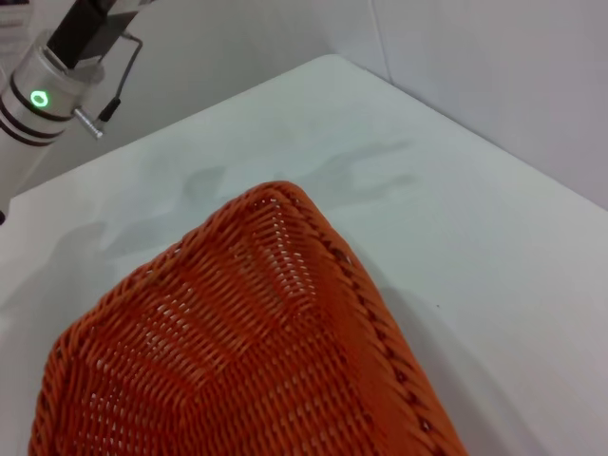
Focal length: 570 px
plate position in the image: not in view
the surface at 239,396 distance from lens: 417 mm
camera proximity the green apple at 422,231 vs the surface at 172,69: not in the image
